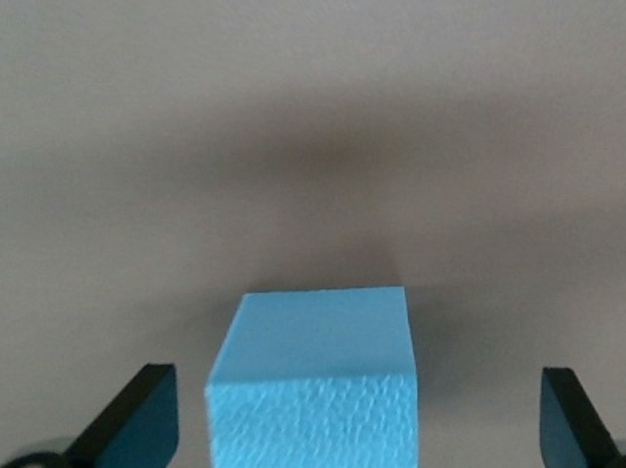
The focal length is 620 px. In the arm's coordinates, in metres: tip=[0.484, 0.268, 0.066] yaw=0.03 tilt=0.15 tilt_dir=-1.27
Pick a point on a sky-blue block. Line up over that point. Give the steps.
Sky-blue block: pixel (311, 386)
Going straight down, the gripper lands at: (361, 380)
Gap right in the image ≈ -0.012 m
Gap up in the image ≈ 0.006 m
Image right, in the arm's axes = (cos(yaw), sin(yaw)) = (cos(0.03), sin(0.03)) = (1.000, 0.030)
Image up, in the arm's axes = (-sin(yaw), cos(yaw)) = (-0.030, 1.000)
Move = gap right * image right + gap up * image up = -0.012 * (1.000, 0.030) + 0.006 * (-0.030, 1.000) = (-0.012, 0.006) m
Target = tip + move = (0.484, 0.268) + (-0.012, 0.006) = (0.472, 0.274) m
Length of the move = sqrt((-0.012)^2 + 0.006^2) = 0.013 m
Lined up before the move (within 0.02 m)? 0.013 < 0.02, so yes
